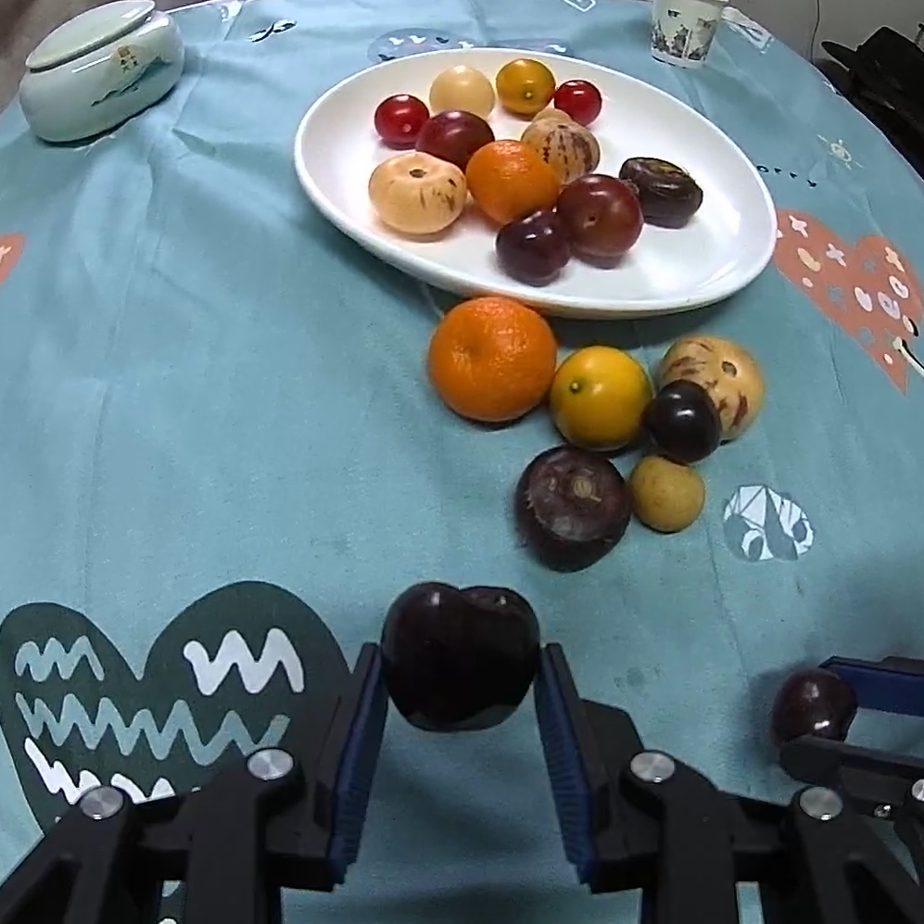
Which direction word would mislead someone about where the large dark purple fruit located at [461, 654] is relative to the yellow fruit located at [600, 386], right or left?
right
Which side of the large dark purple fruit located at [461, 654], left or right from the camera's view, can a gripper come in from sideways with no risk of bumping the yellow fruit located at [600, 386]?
left
